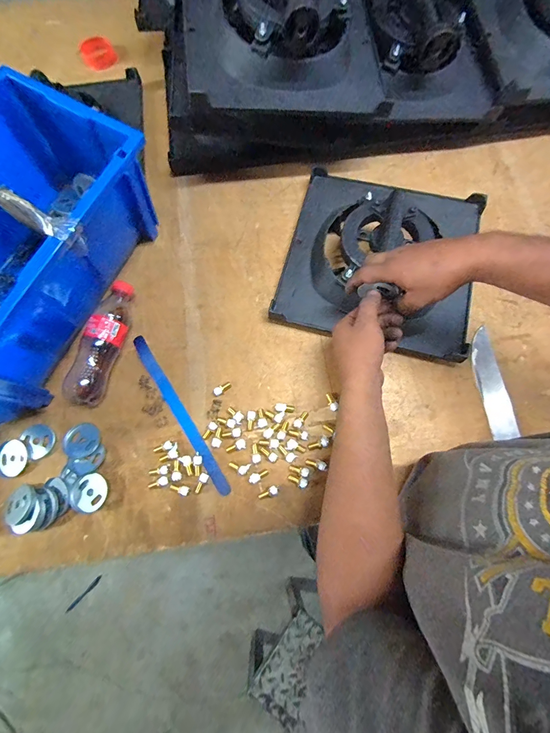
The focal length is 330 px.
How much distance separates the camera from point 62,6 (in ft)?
2.45

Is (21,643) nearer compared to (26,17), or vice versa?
(26,17)

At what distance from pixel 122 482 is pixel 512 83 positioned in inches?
35.08

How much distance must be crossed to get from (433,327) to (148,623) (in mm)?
1217

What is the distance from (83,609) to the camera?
1073 mm

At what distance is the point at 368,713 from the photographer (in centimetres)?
20.4

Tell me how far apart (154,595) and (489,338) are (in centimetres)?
122.1

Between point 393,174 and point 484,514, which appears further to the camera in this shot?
point 393,174

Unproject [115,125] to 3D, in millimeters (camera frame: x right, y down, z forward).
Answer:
(-207, -313, 432)

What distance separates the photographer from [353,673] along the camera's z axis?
0.756 ft

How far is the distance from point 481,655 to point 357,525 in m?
0.14

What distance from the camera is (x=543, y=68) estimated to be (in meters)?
0.56

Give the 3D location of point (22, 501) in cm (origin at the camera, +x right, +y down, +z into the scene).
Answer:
(-34.5, 18.5, 45.5)

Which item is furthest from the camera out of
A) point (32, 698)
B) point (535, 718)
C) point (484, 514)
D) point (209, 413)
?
point (32, 698)

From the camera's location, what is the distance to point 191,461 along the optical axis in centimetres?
47.5

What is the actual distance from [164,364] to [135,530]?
237 millimetres

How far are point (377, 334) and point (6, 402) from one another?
466mm

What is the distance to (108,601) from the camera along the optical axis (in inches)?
43.02

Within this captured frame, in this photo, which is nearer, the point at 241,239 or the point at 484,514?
the point at 484,514

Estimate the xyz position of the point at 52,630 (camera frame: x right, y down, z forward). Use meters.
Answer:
(-0.688, 0.815, 1.029)

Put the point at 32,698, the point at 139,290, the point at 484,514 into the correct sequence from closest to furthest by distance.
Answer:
the point at 484,514
the point at 139,290
the point at 32,698

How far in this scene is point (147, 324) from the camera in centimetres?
53.8

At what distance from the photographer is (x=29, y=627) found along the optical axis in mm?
1022
